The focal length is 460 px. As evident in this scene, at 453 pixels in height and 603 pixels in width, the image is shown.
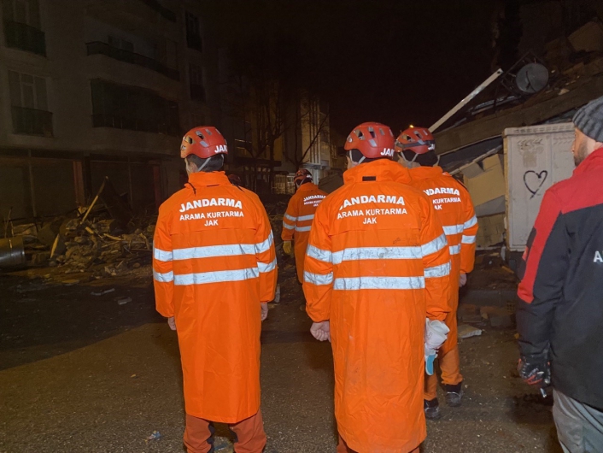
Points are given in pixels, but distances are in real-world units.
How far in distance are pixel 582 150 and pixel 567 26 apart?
17559 mm

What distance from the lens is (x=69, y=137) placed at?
2227cm

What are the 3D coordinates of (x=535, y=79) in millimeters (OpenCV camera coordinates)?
(5092, -3181, 10039)

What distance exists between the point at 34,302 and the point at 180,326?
7250 mm

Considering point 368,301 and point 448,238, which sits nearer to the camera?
point 368,301

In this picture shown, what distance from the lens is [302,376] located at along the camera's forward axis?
4.83 meters

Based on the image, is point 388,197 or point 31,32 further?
point 31,32

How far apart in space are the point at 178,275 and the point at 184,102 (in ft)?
94.8

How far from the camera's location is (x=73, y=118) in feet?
73.8

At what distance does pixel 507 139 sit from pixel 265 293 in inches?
228

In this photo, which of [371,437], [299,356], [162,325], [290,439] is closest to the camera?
[371,437]

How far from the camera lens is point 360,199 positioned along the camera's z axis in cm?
251

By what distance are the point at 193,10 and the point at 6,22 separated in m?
14.4

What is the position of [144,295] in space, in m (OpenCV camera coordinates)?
(-3.06, 1.34, 9.04)

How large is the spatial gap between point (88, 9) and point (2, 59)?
590 cm

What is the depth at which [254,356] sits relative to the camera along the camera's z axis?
3023 mm

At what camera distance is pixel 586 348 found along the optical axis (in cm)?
192

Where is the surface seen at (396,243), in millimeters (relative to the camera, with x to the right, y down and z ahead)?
(503, 88, 2443)

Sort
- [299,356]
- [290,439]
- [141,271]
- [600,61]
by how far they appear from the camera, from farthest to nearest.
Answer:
[141,271] → [600,61] → [299,356] → [290,439]

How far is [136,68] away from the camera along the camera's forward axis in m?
25.0

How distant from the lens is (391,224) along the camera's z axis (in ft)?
8.04

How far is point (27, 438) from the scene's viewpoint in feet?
12.3
